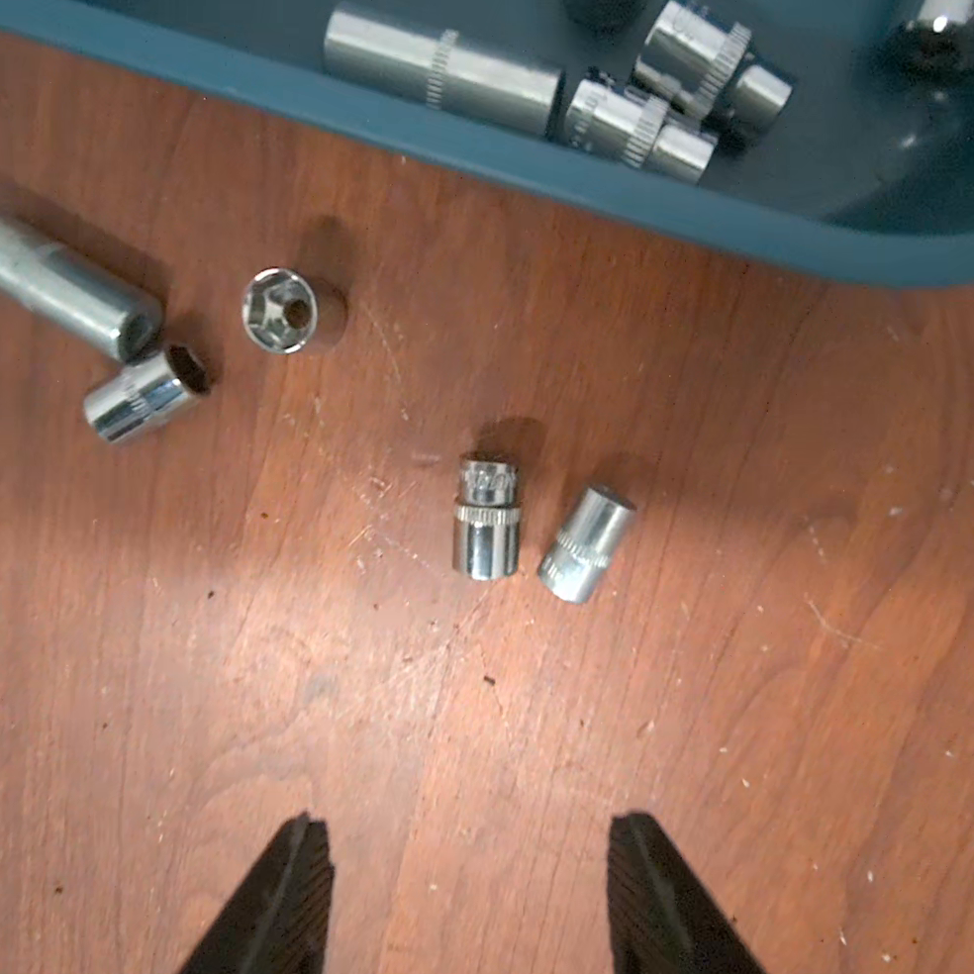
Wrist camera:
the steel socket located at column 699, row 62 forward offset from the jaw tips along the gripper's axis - 3.3 inches
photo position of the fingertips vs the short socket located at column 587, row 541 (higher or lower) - lower
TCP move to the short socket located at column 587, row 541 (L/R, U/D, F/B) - right by 0.9 inches / up by 0.4 inches / forward by 2.6 inches
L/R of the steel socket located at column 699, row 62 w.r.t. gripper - right
